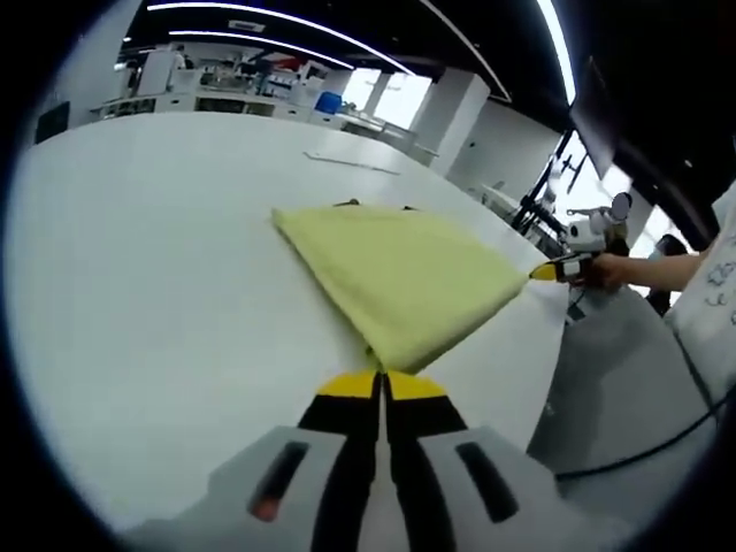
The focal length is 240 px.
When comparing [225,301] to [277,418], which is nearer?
[277,418]

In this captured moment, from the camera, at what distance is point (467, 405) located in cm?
15.1

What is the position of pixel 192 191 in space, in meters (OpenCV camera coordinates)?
(-0.223, -0.093, 0.216)

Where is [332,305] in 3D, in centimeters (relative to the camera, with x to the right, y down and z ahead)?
(-3.5, 2.7, 18.1)

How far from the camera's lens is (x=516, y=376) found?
0.639 ft

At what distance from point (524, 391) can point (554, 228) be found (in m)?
0.983

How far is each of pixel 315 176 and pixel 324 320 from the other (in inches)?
12.13

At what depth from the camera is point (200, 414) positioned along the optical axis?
80mm

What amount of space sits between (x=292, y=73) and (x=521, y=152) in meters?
5.863

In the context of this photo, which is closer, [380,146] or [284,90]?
[380,146]

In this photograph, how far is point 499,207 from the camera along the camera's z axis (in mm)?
2391

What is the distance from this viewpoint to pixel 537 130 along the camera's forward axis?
365.4cm

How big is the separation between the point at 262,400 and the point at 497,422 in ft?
0.548

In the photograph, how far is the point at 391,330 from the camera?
0.168 metres

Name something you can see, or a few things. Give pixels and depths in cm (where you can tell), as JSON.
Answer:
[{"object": "white table", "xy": [150, 288]}, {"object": "cable", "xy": [659, 447]}, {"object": "pale yellow garment", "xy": [403, 270], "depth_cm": 23.6}]

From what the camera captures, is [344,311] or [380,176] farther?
[380,176]

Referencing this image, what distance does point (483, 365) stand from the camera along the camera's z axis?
192mm

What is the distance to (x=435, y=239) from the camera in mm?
346
